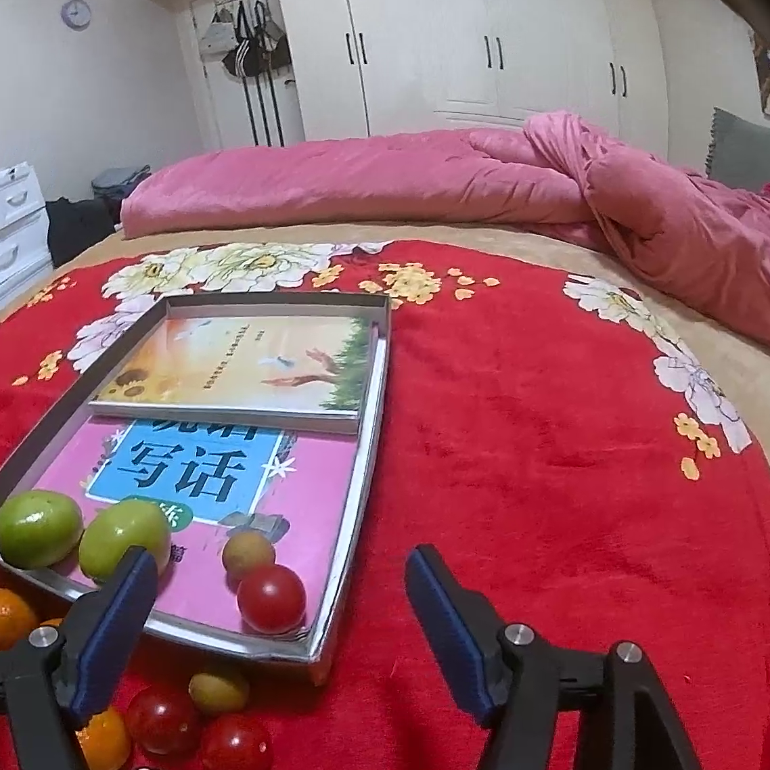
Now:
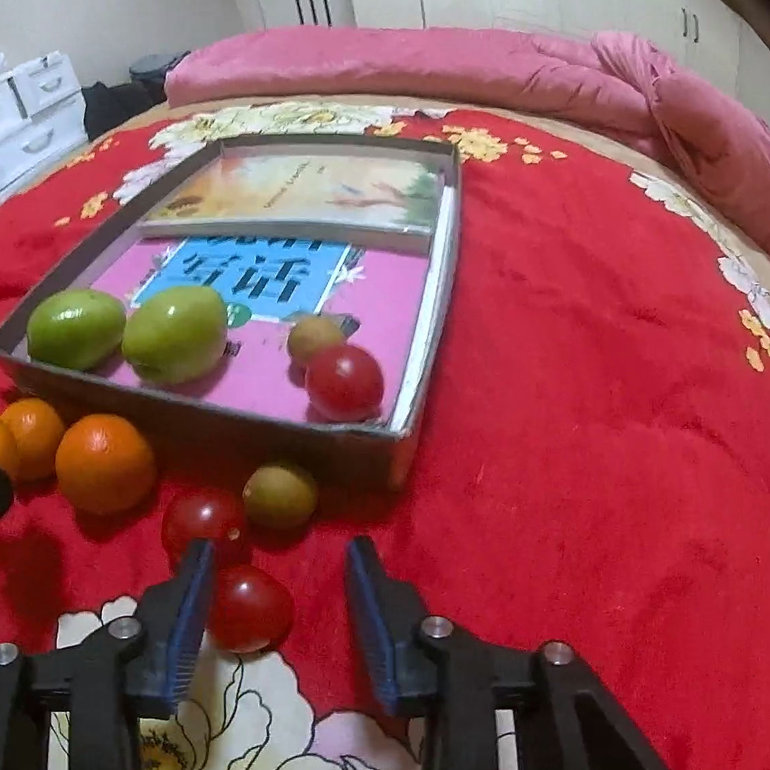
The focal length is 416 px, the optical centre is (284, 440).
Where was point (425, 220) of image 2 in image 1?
[353, 401]
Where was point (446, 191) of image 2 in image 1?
[377, 355]
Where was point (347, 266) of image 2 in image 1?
[279, 458]
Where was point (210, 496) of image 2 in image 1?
[163, 698]
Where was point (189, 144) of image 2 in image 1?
[139, 296]
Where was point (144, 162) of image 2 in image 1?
[97, 314]
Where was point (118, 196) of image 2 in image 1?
[72, 358]
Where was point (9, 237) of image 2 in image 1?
out of view
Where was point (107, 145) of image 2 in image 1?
[64, 285]
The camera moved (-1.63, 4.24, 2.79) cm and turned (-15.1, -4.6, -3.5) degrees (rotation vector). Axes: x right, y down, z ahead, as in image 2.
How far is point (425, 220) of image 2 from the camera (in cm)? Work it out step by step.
Match in image 1: (353, 401)
Lens distortion: too large to triangulate
Depth ≈ 21.3 cm
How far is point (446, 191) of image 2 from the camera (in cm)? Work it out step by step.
Match in image 1: (377, 355)
Lens distortion: too large to triangulate
Depth ≈ 24.1 cm
